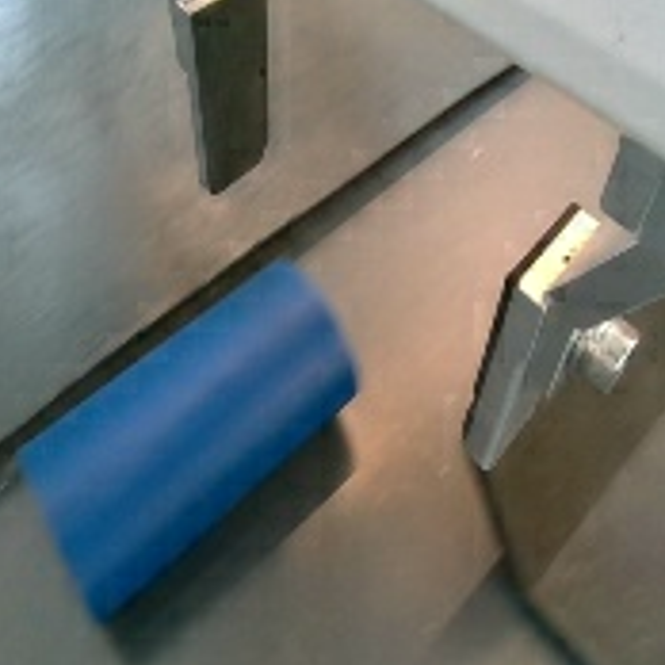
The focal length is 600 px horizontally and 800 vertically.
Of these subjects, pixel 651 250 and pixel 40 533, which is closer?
pixel 651 250

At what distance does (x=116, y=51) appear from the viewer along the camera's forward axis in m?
0.238

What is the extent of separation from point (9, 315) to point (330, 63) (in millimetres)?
162

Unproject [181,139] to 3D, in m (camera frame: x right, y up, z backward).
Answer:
(-0.061, 0.059, -0.246)

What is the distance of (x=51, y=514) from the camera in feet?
0.521

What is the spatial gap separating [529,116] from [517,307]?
239 mm

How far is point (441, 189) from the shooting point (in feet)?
0.962

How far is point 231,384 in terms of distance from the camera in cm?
18.3

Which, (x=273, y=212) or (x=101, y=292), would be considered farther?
(x=273, y=212)

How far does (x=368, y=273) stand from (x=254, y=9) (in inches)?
4.68

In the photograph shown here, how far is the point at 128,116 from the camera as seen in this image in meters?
0.237

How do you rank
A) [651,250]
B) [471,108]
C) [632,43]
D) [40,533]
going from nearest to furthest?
[632,43], [651,250], [40,533], [471,108]

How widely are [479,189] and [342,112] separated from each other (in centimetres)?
7.1

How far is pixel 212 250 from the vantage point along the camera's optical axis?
247 millimetres

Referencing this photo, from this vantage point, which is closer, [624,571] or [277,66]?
[624,571]

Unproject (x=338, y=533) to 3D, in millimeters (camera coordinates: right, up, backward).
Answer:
(2, -49, -193)

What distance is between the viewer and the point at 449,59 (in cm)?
31.8

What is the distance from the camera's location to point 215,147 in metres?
0.161

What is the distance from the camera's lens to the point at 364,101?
0.290 meters

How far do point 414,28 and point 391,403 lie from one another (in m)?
0.159

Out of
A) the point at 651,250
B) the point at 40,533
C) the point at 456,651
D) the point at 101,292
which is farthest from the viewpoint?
the point at 101,292

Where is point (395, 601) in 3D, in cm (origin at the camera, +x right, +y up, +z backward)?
(1.9, -6.2, -18.0)

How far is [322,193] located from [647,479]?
0.157 meters
